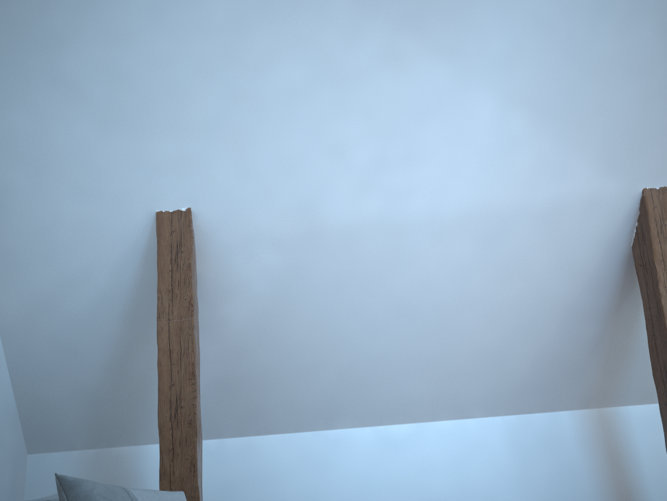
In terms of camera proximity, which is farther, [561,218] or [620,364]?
[620,364]

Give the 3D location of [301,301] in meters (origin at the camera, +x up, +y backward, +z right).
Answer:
(-0.24, -2.85, -0.15)

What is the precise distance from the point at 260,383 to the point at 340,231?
0.86 meters

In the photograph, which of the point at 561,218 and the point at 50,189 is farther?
the point at 561,218

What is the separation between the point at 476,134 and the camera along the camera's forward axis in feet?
8.72

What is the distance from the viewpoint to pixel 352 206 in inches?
107

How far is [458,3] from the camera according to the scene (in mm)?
2457

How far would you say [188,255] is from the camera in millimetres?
2591

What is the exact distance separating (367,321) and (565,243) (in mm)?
1009

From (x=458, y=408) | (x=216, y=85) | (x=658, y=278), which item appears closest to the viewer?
(x=216, y=85)

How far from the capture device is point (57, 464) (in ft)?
9.76

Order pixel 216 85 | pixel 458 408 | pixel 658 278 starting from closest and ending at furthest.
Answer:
pixel 216 85, pixel 658 278, pixel 458 408

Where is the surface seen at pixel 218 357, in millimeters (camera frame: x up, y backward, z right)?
(-509, -2905, -550)

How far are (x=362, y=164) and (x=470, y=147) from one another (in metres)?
0.48

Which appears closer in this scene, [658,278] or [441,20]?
[441,20]

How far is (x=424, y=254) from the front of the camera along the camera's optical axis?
283 centimetres

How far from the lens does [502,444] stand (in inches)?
125

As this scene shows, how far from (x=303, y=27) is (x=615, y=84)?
4.52 feet

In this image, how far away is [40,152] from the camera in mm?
2483

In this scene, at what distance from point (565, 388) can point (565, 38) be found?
176 centimetres

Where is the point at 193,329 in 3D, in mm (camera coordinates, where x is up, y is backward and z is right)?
(-331, -2542, -585)

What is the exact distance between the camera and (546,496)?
10.1 feet

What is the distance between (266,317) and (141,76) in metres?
1.19
